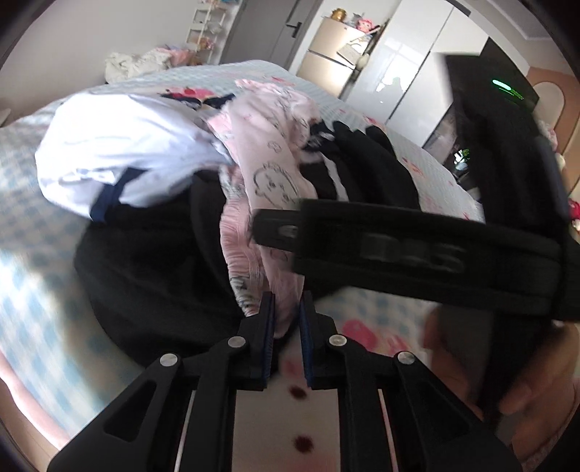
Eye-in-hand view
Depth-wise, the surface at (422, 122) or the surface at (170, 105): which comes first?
The surface at (170, 105).
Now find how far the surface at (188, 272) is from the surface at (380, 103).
2032 mm.
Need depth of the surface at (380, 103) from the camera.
1517 mm.
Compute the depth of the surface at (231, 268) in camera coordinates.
119 mm.
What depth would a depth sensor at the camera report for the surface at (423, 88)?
1251 mm.
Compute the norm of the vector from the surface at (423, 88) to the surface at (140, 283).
2104 mm.
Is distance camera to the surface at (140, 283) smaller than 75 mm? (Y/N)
N.
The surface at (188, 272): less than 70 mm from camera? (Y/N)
N.
